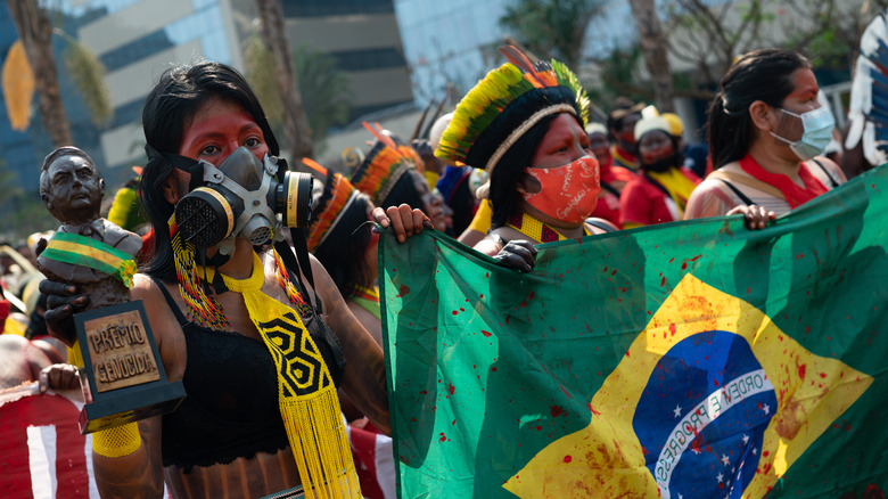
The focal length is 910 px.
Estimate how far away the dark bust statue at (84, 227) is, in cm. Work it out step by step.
Edge pixels: (93, 162), (91, 306)
Physical span ≈ 30.6 cm
Apparent span = √((93 - 91)² + (306 - 162)²) = 144 px
Depth = focal length × physical span / apparent span = 910 × 30.6 / 144 = 193.4 cm
